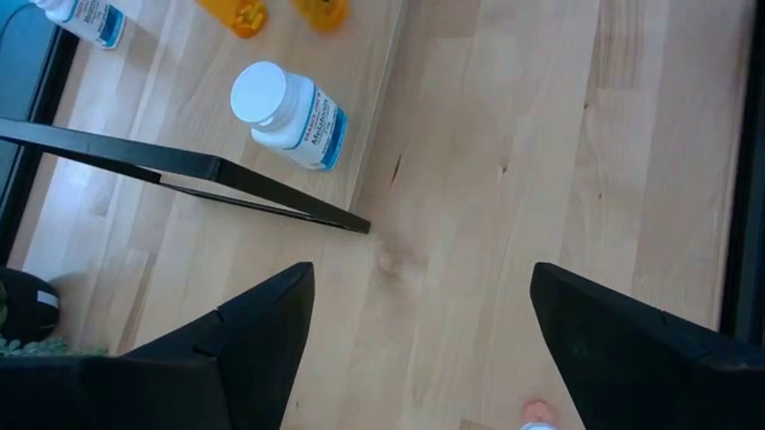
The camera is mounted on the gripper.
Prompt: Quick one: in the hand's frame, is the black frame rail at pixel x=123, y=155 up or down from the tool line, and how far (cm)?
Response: up 2.1

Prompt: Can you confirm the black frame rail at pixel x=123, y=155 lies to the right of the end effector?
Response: Nope

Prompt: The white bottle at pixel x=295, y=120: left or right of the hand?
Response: left

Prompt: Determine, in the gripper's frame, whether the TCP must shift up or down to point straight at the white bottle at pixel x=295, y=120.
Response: up

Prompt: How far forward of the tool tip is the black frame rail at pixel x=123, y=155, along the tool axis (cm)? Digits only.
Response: 8.5

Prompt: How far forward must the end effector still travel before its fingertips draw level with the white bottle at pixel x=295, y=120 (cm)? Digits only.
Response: 15.2

